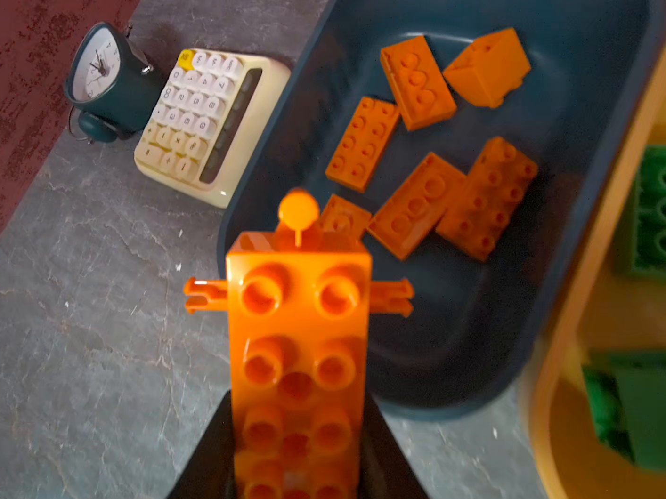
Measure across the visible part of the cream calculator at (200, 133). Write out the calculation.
Real span ≈ 12.5 cm
Endpoints: (174, 189), (239, 53)
Span in pixels = sqrt((239 - 174)^2 + (189 - 53)^2) = 151 px
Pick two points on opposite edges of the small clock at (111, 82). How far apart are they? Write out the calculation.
Real span ≈ 8.6 cm
Endpoints: (78, 119), (141, 52)
Span in pixels = sqrt((141 - 78)^2 + (119 - 52)^2) = 92 px
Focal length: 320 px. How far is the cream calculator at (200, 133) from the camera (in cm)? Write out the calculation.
Depth = focal length * real span / span in pixels = 320 * 12.5 / 151 = 26.5 cm
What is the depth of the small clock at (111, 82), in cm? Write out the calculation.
Depth = focal length * real span / span in pixels = 320 * 8.6 / 92 = 29.9 cm
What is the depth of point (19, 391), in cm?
31.6
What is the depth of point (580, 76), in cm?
18.6
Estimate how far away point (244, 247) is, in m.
0.073
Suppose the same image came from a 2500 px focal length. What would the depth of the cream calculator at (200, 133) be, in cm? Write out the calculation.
Depth = focal length * real span / span in pixels = 2500 * 12.5 / 151 = 207.0 cm
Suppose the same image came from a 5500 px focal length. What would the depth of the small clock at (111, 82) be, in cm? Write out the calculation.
Depth = focal length * real span / span in pixels = 5500 * 8.6 / 92 = 514.1 cm
